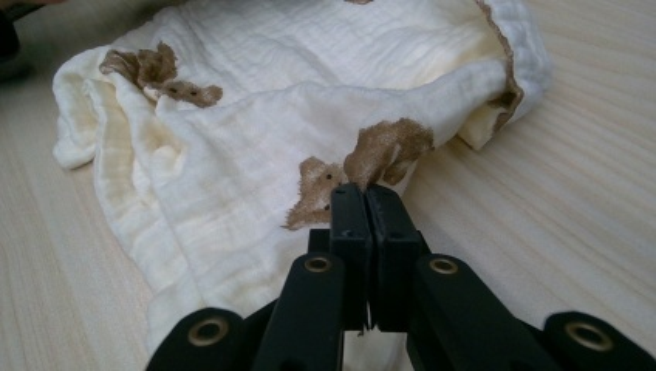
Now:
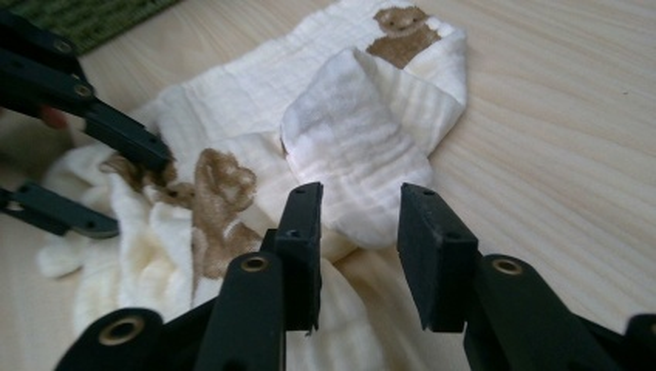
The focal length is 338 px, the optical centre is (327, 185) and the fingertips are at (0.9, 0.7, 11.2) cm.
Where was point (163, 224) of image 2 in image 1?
[168, 113]
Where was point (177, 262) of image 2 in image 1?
[184, 141]
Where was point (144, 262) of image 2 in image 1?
[155, 145]
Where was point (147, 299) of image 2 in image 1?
[159, 171]
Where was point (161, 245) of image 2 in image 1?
[170, 127]
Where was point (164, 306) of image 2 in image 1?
[174, 176]
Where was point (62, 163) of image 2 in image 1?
[68, 66]
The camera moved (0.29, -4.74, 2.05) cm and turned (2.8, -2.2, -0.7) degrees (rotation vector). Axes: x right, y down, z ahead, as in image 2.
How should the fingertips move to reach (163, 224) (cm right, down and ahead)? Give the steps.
Match in image 1: (168, 113)
Lens distortion: small
Without the rotation = (168, 113) rotated by (-2.8, 2.2, 0.7) degrees = (186, 129)
Parallax in y = 129 − 224 = -95 px
Pixels from centre = 129 − 185 = -56 px
Depth = (focal length × move down − pixels from centre × move ahead) ÷ parallax = (338 × (-4.74) − (-56) × 2.05) ÷ (-95) = (-1602.12 − (-114.8)) ÷ (-95) = -1487.32 ÷ (-95) = 15.7 cm
Right of the camera = (x − centre x) × depth ÷ focal length = (163 − 327) × 15.7 ÷ 338 = -7.6 cm
Down from the camera = (y − centre y) × depth ÷ focal length = (224 − 185) × 15.7 ÷ 338 = 1.8 cm
From the fingertips = (right, down, depth) − fingertips = (-7.6, 1.8, 15.7) − (0.9, 0.7, 11.2) = (-8.5, 1.1, 4.5) cm
Between the fingers? no
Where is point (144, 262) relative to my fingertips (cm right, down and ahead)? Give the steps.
Match in image 1: (155, 145)
Lens distortion: small
Without the rotation = (155, 145) rotated by (-2.8, 2.2, 0.7) degrees = (172, 160)
Parallax in y = 160 − 262 = -102 px
Pixels from centre = 160 − 185 = -25 px
Depth = (focal length × move down − pixels from centre × move ahead) ÷ parallax = (338 × (-4.74) − (-25) × 2.05) ÷ (-102) = (-1602.12 − (-51.25)) ÷ (-102) = -1550.87 ÷ (-102) = 15.2 cm
Right of the camera = (x − centre x) × depth ÷ focal length = (144 − 327) × 15.2 ÷ 338 = -8.2 cm
Down from the camera = (y − centre y) × depth ÷ focal length = (262 − 185) × 15.2 ÷ 338 = 3.5 cm
From the fingertips = (right, down, depth) − fingertips = (-8.2, 3.5, 15.2) − (0.9, 0.7, 11.2) = (-9.1, 2.8, 4.0) cm
Between the fingers? no
